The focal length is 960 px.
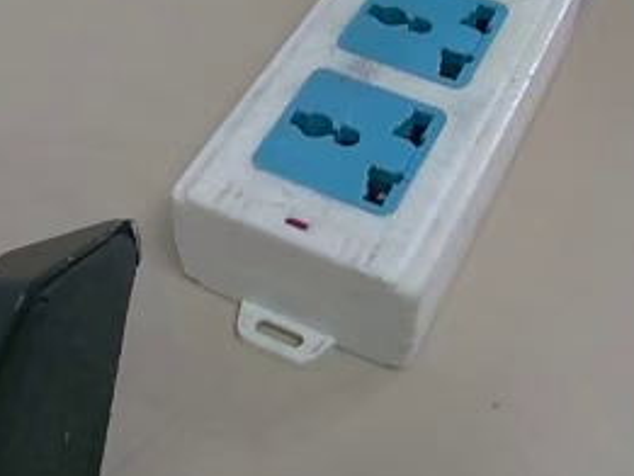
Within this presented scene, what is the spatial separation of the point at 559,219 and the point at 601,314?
2.9 cm

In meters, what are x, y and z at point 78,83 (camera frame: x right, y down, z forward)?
(-0.065, -0.043, 0.264)

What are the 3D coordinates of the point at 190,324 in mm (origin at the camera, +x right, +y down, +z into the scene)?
(-29, 19, 222)

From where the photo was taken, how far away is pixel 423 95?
22.1cm

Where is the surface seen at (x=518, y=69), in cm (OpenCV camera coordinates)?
(4.8, -4.1, 22.8)

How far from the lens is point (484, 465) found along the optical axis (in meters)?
0.202

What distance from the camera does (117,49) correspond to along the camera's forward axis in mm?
272

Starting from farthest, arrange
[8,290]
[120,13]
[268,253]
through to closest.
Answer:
[120,13] > [268,253] > [8,290]

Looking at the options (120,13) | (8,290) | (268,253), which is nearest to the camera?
(8,290)

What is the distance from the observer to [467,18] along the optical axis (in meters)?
0.235

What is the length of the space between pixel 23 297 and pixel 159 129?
7.18 inches

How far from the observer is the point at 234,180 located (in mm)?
209

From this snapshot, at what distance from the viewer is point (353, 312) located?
0.206m

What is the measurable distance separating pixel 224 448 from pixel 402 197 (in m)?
0.064

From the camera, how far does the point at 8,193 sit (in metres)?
0.241

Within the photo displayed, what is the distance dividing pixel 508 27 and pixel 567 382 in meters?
0.088

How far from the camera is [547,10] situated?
0.787 feet

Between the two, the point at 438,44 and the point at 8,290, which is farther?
the point at 438,44

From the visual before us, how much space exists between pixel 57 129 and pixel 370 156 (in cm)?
9.3

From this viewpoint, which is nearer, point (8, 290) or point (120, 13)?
point (8, 290)

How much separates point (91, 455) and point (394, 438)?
0.410 feet

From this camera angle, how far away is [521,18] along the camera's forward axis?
23.7 cm

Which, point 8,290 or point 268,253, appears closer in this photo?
point 8,290
